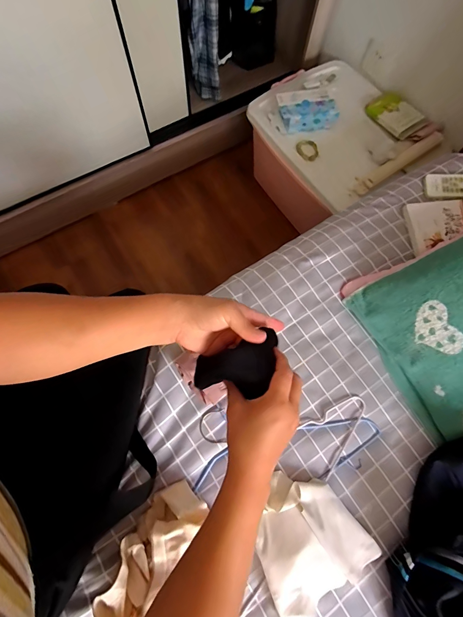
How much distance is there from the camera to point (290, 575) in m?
0.456

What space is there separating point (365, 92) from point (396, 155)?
0.274 metres

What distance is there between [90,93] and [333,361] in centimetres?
104.9

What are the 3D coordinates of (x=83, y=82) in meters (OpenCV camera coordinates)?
(-0.440, -0.674, 0.932)

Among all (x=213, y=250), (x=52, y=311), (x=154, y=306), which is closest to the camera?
(x=52, y=311)

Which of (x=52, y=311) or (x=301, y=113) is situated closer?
(x=52, y=311)

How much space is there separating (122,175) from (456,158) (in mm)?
1016

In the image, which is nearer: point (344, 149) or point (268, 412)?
point (268, 412)

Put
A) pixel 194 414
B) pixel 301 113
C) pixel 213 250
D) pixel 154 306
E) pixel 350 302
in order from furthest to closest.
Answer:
pixel 213 250 → pixel 301 113 → pixel 350 302 → pixel 194 414 → pixel 154 306

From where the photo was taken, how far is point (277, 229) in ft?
3.890

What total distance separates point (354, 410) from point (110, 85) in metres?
1.129

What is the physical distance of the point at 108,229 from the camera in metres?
1.144

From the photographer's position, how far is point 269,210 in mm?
1207

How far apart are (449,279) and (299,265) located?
26.3 centimetres

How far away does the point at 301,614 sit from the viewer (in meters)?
0.444

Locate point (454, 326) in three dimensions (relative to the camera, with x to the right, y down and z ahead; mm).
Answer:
(380, 31, 535)

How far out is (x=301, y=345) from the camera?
23.42 inches

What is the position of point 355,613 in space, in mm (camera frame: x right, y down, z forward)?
(186, 458, 470)

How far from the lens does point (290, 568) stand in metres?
0.457

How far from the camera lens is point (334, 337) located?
0.603 metres

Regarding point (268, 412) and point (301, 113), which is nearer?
point (268, 412)

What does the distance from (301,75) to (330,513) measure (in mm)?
1274

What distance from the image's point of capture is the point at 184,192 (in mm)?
1238
